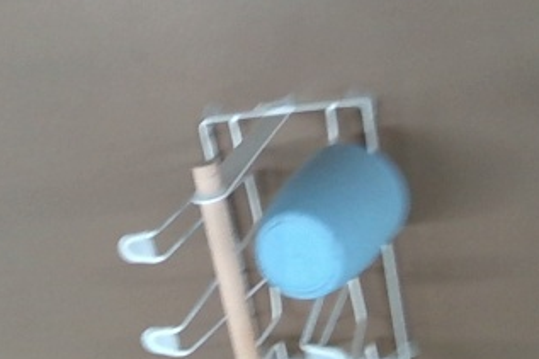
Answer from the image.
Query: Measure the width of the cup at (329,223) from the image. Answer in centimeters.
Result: Approximately 7.0cm.
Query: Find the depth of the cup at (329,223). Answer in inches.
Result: Roughly 14.0in.
